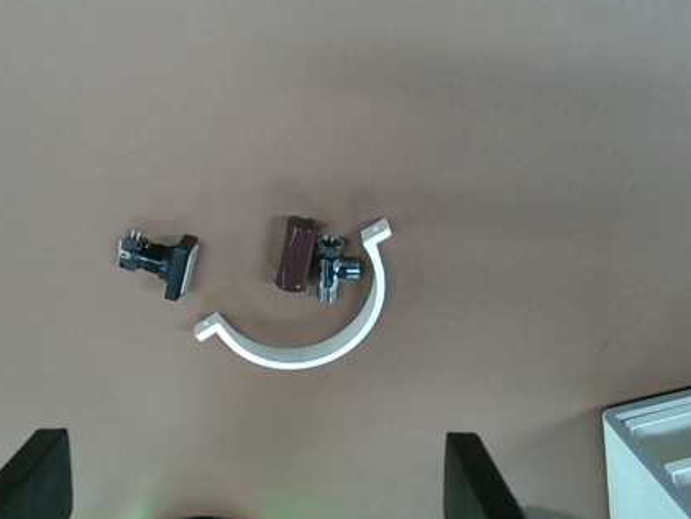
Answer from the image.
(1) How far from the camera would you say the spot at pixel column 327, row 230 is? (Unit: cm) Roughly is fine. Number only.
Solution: 56
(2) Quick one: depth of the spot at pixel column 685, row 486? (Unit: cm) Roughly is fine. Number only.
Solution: 62
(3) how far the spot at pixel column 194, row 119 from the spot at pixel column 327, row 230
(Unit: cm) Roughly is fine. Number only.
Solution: 15
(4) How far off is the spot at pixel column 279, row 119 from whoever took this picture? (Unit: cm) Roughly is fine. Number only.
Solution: 52
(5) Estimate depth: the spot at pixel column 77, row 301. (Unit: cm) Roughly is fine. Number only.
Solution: 56
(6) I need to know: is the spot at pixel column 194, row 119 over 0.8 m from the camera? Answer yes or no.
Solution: No
